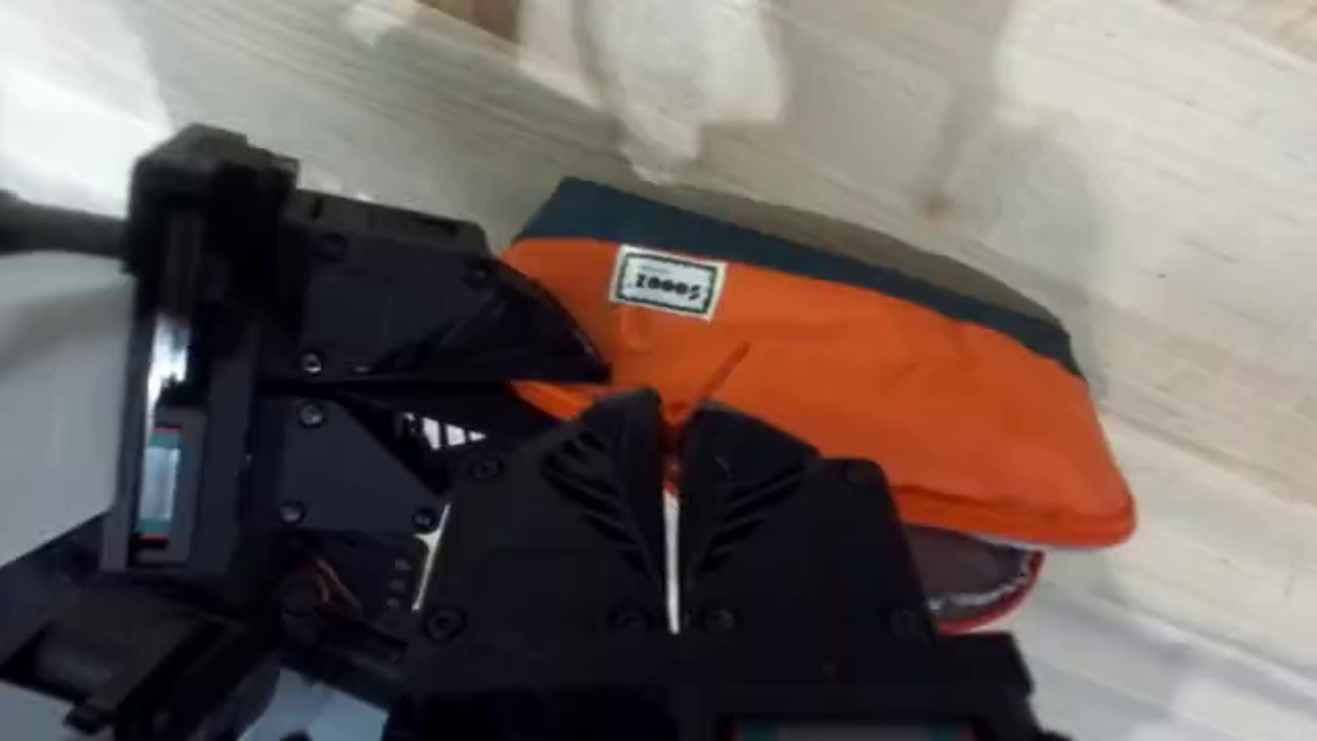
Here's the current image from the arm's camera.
gripper aperture needed for the white label?
0.018 m

What does the white label measure lengthwise?
0.036 m

